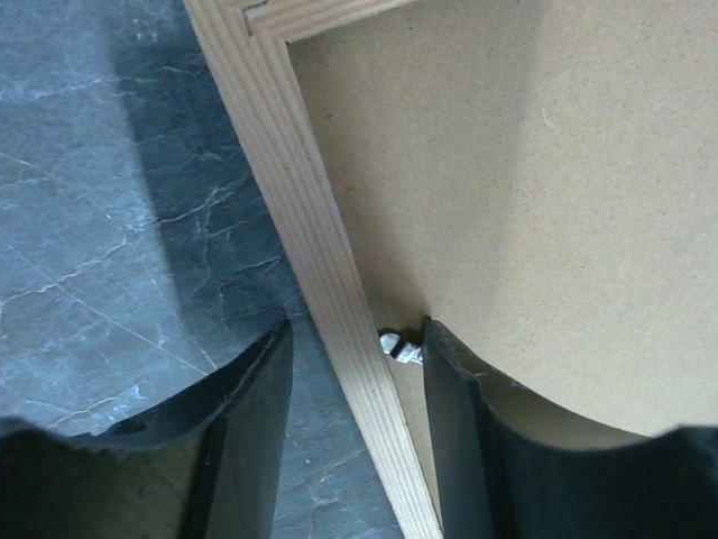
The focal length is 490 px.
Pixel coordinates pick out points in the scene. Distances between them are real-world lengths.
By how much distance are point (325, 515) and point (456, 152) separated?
16.5 centimetres

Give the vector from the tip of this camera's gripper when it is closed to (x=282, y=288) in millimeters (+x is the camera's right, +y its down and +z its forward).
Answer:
(-22, -14, -7)

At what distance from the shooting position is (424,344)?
15.3 centimetres

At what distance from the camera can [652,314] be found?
0.182 metres

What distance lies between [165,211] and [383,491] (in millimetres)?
154

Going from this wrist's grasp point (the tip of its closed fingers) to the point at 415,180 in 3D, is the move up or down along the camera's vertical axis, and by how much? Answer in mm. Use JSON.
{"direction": "up", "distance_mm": 43}

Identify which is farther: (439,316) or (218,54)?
(439,316)

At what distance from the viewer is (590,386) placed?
0.196 metres

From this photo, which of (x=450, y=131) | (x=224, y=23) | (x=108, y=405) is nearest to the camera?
(x=224, y=23)

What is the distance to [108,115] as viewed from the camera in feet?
0.353

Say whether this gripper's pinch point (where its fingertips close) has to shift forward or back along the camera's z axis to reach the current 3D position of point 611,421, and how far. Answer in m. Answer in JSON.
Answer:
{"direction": "forward", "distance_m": 0.061}

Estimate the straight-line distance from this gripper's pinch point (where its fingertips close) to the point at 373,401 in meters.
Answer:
0.032

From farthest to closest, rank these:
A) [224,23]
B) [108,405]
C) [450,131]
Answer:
1. [108,405]
2. [450,131]
3. [224,23]

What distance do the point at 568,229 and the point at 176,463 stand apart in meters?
0.134

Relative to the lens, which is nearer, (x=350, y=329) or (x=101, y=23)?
(x=101, y=23)

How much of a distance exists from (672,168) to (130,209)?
0.513ft

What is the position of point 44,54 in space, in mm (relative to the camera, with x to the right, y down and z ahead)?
(-64, -44, 99)

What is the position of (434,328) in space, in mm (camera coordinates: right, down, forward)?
(21, 17, 137)

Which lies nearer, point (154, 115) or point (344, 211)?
point (154, 115)

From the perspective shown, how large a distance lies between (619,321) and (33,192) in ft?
0.622

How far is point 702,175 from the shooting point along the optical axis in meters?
0.152

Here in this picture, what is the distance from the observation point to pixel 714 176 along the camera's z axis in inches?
6.00

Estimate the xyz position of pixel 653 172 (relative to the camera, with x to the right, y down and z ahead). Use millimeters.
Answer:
(90, -30, 147)

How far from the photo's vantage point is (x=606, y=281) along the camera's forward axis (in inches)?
6.60

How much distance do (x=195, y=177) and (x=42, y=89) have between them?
0.116 ft

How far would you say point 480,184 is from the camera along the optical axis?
0.454 ft

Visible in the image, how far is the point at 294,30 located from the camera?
101 mm
